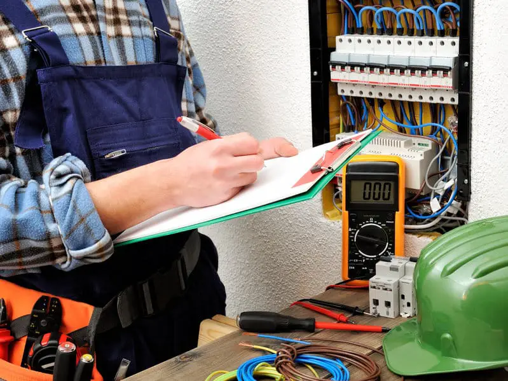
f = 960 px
What is the true 3D distance from the screwdriver seen at (x=294, y=324) to the yellow multimeter seen at (x=371, y=214)?
around 0.24 m
How far does the point at (x=106, y=98) sit from the green clipboard seen at (x=267, y=207)?
around 0.30 m
Which is closest to the camera between the yellow multimeter and the green clipboard?
the green clipboard
Is the screwdriver seen at (x=294, y=324) less than 3 m from the camera? Reply YES or NO.
YES
How far apart are the point at (x=287, y=228) and the point at (x=268, y=65) in real space, point to point?
around 0.27 m
So is the point at (x=179, y=253) further from the camera than 0.8 m, would you say? Reply YES or NO.
YES
Camera distance of the point at (x=268, y=65)?
around 1.53 m
